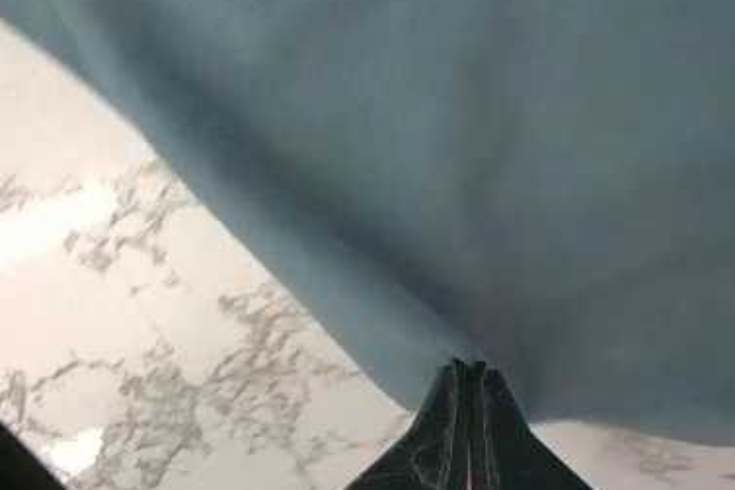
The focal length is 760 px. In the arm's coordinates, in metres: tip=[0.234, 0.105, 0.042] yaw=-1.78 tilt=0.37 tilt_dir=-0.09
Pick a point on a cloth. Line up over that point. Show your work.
Cloth: pixel (693, 122)
Spot straight below the gripper: (476, 316)
Error right in the picture ≈ 0.042 m
Error up in the picture ≈ 0.046 m
Picture right, in the arm's axes = (cos(yaw), sin(yaw)) = (cos(-1.78), sin(-1.78)) = (-0.208, -0.978)
Picture up, in the arm's axes = (-sin(yaw), cos(yaw)) = (0.978, -0.208)
Move = error right * picture right + error up * picture up = 0.042 * (-0.208, -0.978) + 0.046 * (0.978, -0.208) = (0.036, -0.051) m
New position = tip + move = (0.234, 0.105) + (0.036, -0.051) = (0.270, 0.054) m
Length of the move = sqrt(0.036^2 + (-0.051)^2) = 0.062 m
Lined up already (within 0.02 m)? 0.062 >= 0.02, so no
